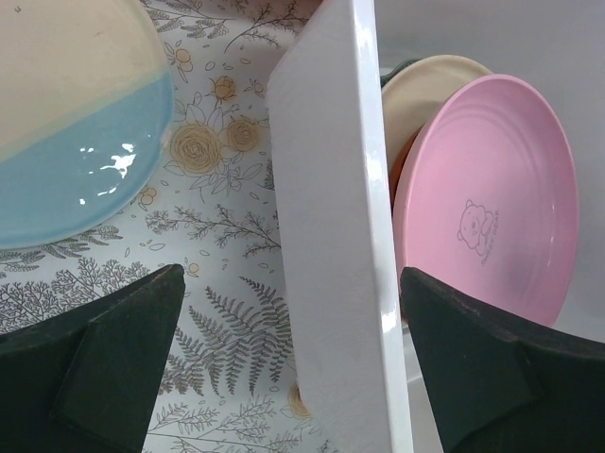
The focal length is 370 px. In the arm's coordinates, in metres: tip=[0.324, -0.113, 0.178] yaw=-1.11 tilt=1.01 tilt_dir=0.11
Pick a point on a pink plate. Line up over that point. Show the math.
Pink plate: at (486, 209)
Where the gripper would land: (194, 259)
Error right in the image ≈ 0.169 m
Error up in the image ≈ 0.038 m
Image right, in the arm's axes = (cos(yaw), sin(yaw)) = (cos(-1.11), sin(-1.11)) = (0.445, -0.896)
Image up, in the arm's axes = (-sin(yaw), cos(yaw)) = (0.896, 0.445)
Move = error right × image right + error up × image up = 0.169 × (0.445, -0.896) + 0.038 × (0.896, 0.445) = (0.109, -0.135) m
Target = tip + move = (0.324, -0.113) + (0.109, -0.135) = (0.433, -0.248) m
Distance to move = √(0.109² + (-0.135)²) = 0.174 m
Lined up already (within 0.02 m)? 0.174 ≥ 0.02, so no
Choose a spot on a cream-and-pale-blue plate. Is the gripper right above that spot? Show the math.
Cream-and-pale-blue plate: at (87, 84)
Where the gripper would land: (194, 259)
Error right in the image ≈ -0.078 m
Error up in the image ≈ 0.122 m
Image right, in the arm's axes = (cos(yaw), sin(yaw)) = (cos(-1.11), sin(-1.11)) = (0.445, -0.896)
Image up, in the arm's axes = (-sin(yaw), cos(yaw)) = (0.896, 0.445)
Move = error right × image right + error up × image up = -0.078 × (0.445, -0.896) + 0.122 × (0.896, 0.445) = (0.075, 0.124) m
Target = tip + move = (0.324, -0.113) + (0.075, 0.124) = (0.399, 0.011) m
Distance to move = √(0.075² + 0.124²) = 0.145 m
Lined up (within 0.02 m)? 0.145 ≥ 0.02, so no
